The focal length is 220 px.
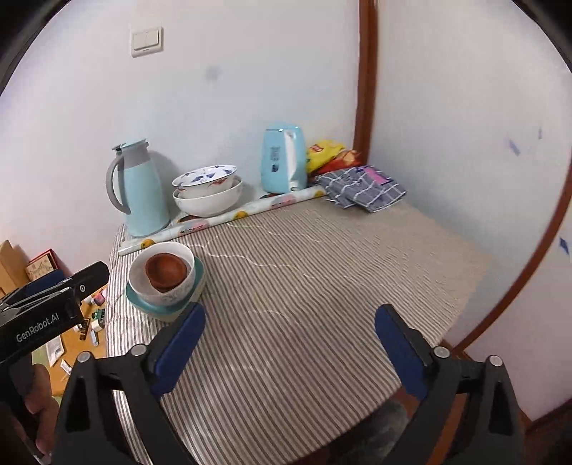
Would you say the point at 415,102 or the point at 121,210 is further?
the point at 415,102

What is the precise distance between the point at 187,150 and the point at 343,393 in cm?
68.0

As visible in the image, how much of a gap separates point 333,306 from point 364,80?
87.2cm

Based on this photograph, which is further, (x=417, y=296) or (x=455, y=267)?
(x=455, y=267)

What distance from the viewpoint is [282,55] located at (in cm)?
51.9

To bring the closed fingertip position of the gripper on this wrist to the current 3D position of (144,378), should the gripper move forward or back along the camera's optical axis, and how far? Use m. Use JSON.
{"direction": "back", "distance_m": 0.077}

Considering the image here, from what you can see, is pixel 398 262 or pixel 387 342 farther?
pixel 398 262

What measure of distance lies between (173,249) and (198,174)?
330mm

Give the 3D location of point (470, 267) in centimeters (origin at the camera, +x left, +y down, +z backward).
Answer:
(-47.6, 6.3, -43.5)

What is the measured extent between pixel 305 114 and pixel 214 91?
1.099 feet

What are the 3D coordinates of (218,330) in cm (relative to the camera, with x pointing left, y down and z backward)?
(11.2, 13.6, -31.3)

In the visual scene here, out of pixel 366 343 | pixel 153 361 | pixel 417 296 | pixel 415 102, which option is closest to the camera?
pixel 153 361

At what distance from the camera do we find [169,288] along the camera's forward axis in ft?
1.008

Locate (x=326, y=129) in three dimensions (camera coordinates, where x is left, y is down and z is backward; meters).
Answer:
(-0.143, -0.448, -0.773)

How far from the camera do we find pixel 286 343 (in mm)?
302

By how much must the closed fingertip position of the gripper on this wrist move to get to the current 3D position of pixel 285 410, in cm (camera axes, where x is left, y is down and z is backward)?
(0.7, 17.7, -9.4)

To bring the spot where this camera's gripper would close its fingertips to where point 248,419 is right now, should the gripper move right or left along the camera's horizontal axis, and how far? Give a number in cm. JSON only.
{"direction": "left", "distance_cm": 5.3}

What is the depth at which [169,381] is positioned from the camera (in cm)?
6.6

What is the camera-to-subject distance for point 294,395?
0.789ft

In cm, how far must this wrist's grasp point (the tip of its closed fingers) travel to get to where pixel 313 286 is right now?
26.9

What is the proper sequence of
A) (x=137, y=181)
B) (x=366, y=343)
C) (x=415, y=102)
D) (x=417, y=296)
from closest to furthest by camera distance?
(x=366, y=343) < (x=417, y=296) < (x=137, y=181) < (x=415, y=102)

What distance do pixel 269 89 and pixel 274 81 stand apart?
0.035m

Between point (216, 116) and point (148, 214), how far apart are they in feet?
1.114

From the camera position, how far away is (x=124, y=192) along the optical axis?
401mm

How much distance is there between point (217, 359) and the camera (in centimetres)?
27.4

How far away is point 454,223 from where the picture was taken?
0.638 meters

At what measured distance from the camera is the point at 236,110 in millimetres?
565
